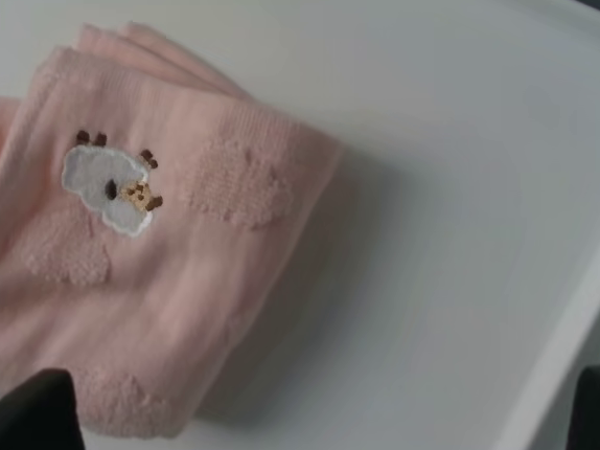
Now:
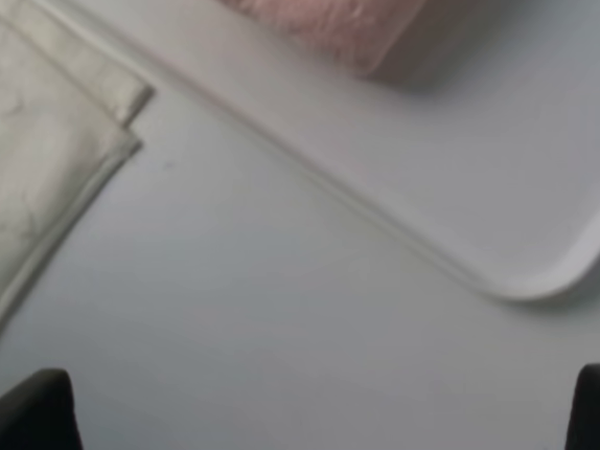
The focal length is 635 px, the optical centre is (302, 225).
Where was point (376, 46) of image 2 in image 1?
[184, 404]
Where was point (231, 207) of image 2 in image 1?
out of view
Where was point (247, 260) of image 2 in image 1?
out of view
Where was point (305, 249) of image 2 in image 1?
out of view
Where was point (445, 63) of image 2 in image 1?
[272, 379]
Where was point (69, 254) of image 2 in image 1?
out of view
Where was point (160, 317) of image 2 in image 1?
out of view
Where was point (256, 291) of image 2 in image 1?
out of view
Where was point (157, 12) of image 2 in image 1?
out of view
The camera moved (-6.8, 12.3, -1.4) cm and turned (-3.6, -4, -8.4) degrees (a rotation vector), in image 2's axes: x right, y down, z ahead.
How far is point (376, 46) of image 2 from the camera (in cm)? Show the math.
In image 1: (184, 404)
Lens distortion: small
Corrected for the turn = (184, 404) rotated by (3.6, 4, 8.4) degrees = (209, 345)
Parallax in y = 345 − 46 = 299 px
Pixels from centre = 345 − 225 = 120 px
Depth = (focal length × move down − pixels from centre × move ahead) ÷ parallax = (635 × 12.3 − 120 × (-1.4)) ÷ 299 = (7810.5 − (-168)) ÷ 299 = 7978.5 ÷ 299 = 26.7 cm
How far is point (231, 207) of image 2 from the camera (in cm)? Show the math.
In image 1: out of view, so can't triangulate
Depth ≈ 30.4 cm
